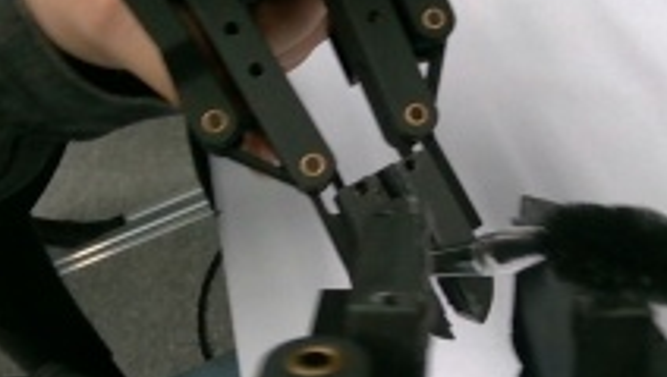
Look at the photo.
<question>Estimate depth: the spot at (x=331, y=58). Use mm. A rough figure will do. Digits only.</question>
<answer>390</answer>
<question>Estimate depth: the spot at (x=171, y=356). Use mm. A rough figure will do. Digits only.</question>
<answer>1125</answer>
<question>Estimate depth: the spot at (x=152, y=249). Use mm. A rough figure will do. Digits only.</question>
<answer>1292</answer>
